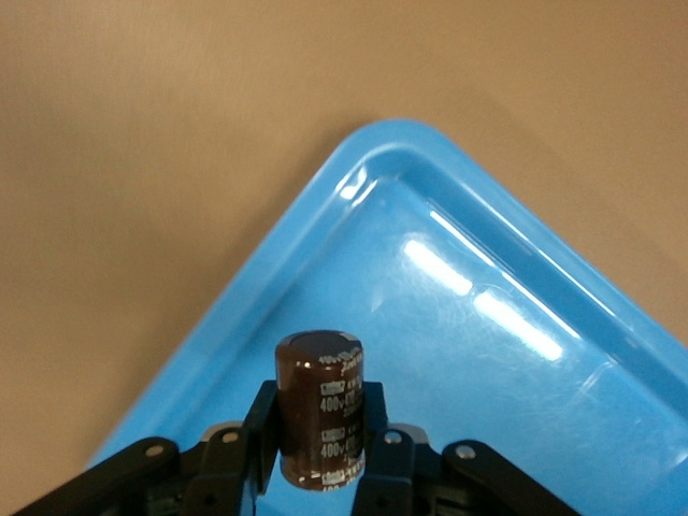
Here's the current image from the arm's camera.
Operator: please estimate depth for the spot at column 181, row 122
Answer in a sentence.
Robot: The distance between the lens and the spot at column 181, row 122 is 0.212 m.
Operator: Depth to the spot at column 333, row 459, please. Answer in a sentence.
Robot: The camera is separated from the spot at column 333, row 459 by 0.134 m.
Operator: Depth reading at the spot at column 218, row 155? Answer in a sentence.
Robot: The picture puts the spot at column 218, row 155 at a depth of 0.216 m.
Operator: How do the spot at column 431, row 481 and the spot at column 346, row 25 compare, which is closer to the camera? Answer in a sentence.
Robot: Comparing the spot at column 431, row 481 and the spot at column 346, row 25, the smaller distance from the camera belongs to the spot at column 431, row 481.
